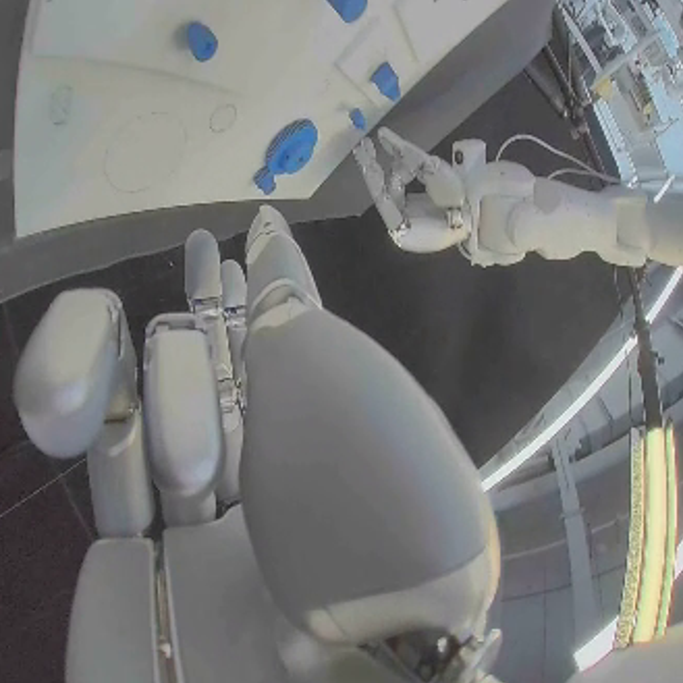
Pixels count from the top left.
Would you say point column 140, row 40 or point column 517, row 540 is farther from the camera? point column 517, row 540
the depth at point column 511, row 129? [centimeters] 58.8
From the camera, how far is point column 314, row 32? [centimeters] 15.4
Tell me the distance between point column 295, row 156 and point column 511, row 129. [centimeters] 66.6
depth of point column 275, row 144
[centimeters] 24.3
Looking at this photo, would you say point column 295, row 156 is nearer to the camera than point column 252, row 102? no
